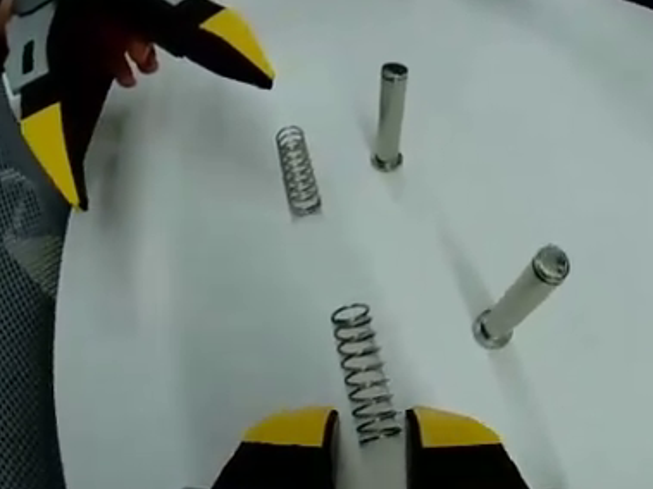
> the point at (636, 178) or the point at (178, 66) nearer to camera
Answer in JSON.
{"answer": "point at (636, 178)"}
> The point at (421, 229) vs the point at (231, 145), which is nearer the lens? Answer in JSON.
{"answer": "point at (421, 229)"}
> depth from camera for the point at (462, 259)
Answer in m. Answer in JSON.
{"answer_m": 0.157}
> How far does the point at (462, 259) sit from the point at (343, 186)? Answer in m. Answer in JSON.
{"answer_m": 0.070}
> how far the point at (421, 229) from the point at (636, 178)
Answer in m. Answer in JSON.
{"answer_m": 0.172}
